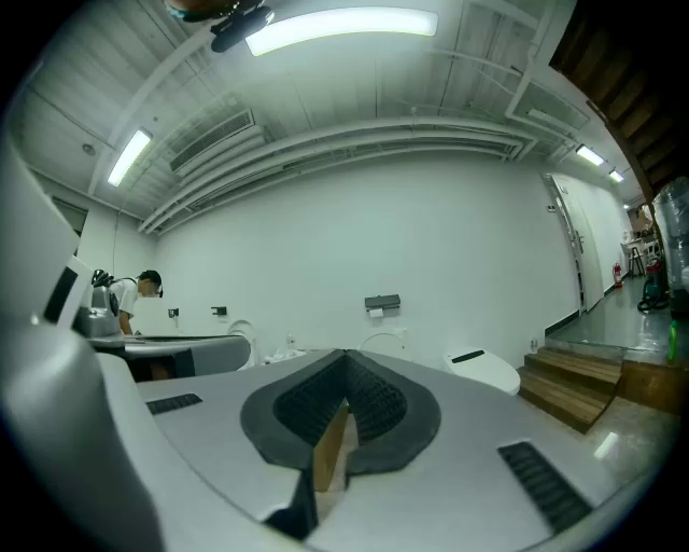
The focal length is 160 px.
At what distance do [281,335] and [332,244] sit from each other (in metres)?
1.010

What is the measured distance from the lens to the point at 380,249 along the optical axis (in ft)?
4.690

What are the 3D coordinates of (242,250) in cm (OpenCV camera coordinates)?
(-118.1, -21.9, 167.1)

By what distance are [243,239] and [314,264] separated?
0.960 metres

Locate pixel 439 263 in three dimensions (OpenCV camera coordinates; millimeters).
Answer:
(828, -56, 1330)

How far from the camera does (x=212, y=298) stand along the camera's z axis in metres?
1.658

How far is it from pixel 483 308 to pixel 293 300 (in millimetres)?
1774

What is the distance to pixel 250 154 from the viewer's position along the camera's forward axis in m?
1.306

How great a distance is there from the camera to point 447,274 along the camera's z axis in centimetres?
130.6

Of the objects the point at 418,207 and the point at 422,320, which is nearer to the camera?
the point at 422,320

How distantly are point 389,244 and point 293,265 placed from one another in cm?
92.5

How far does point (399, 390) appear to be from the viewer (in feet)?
0.193

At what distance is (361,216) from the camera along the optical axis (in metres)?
1.507

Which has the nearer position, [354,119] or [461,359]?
[461,359]

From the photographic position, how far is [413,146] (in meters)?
1.411

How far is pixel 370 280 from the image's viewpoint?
1403mm

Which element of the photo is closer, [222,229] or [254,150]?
[254,150]

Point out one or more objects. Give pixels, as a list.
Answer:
- person (135, 297)
